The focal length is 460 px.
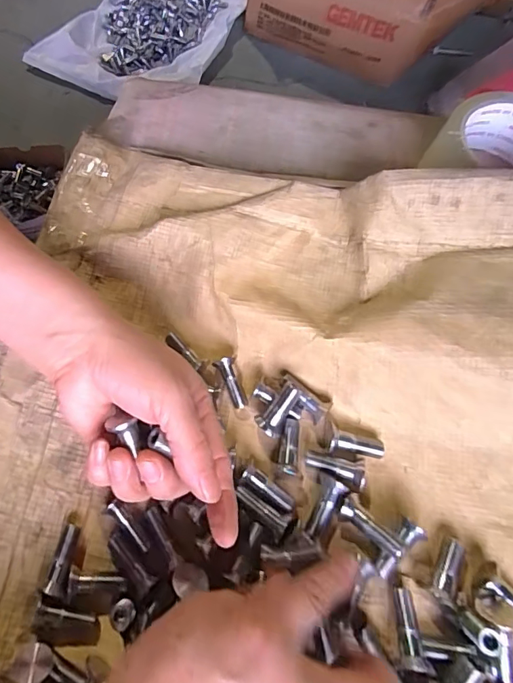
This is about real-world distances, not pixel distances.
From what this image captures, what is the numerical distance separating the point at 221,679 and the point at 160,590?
0.246 feet

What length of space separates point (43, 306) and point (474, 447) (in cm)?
27.7

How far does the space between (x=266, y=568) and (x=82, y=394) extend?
14.7 cm

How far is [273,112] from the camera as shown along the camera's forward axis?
0.425 m

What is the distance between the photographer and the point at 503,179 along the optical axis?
0.337 meters

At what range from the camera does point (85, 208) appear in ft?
1.124

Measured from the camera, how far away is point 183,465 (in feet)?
0.812

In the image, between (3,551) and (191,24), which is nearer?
(3,551)

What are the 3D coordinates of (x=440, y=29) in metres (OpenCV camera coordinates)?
(0.331, -0.569, 0.796)

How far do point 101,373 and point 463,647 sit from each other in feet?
0.779

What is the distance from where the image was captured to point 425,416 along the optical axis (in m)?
0.340

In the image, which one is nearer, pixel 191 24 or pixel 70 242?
pixel 70 242

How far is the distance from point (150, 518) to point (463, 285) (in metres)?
0.250

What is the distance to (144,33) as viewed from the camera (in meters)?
0.832

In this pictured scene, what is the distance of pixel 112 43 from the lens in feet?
2.753

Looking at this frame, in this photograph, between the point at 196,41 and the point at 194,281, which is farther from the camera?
the point at 196,41

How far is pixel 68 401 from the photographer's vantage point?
0.251 meters

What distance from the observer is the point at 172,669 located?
0.773 feet

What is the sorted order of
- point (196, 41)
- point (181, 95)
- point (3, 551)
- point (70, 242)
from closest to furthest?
point (3, 551) < point (70, 242) < point (181, 95) < point (196, 41)

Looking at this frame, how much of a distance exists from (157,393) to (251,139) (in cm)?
28.6

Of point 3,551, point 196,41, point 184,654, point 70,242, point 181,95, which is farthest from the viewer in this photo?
point 196,41

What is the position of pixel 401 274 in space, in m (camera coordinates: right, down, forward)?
(0.098, -0.054, 0.349)

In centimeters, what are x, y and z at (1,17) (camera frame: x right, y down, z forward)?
(-59.4, -75.4, 83.0)
